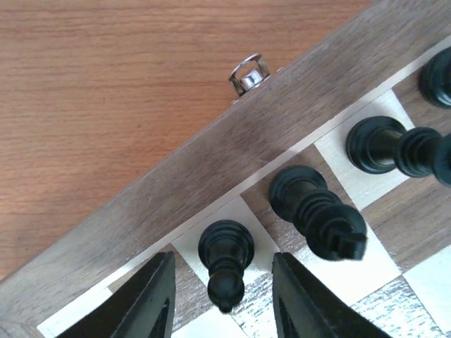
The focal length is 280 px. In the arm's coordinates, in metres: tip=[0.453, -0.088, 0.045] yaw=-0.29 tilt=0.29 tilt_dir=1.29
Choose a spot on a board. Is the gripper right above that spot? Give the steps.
Board: at (294, 120)
Spot straight below the gripper: (224, 269)
Error right in the image: about 0.023 m
Error up in the image: about 0.051 m
Image right, in the arm's axes = (cos(yaw), sin(yaw)) = (cos(-0.29), sin(-0.29)) = (0.958, -0.286)
Image up, in the arm's axes = (-sin(yaw), cos(yaw)) = (0.286, 0.958)
Move = error right * image right + error up * image up = 0.023 * (0.958, -0.286) + 0.051 * (0.286, 0.958) = (0.037, 0.042) m
Target = tip + move = (0.453, -0.088) + (0.037, 0.042) = (0.490, -0.046) m
Length of the move = sqrt(0.037^2 + 0.042^2) = 0.056 m
Lined up (within 0.02 m)? 0.056 >= 0.02, so no
